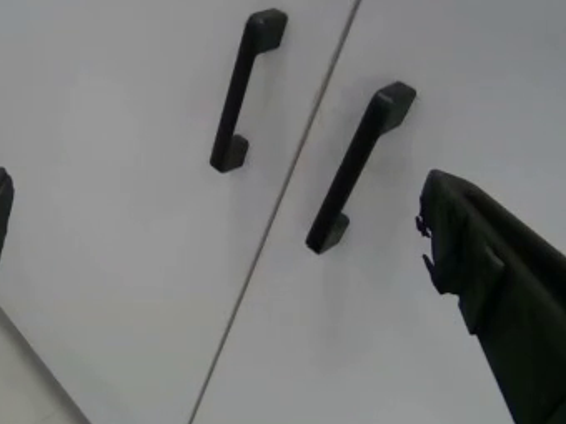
Camera distance of the spot at (x=69, y=300)? Measure in centimeters.
59.9 cm
depth of the spot at (x=278, y=195)
Measure in centimeters.
33.2 cm
Estimate the distance between the camera and the spot at (x=556, y=140). Measure in centimeters.
22.7 cm
How far is the spot at (x=403, y=175) to the spot at (x=187, y=100)? Measure in centimeters.
15.6 cm
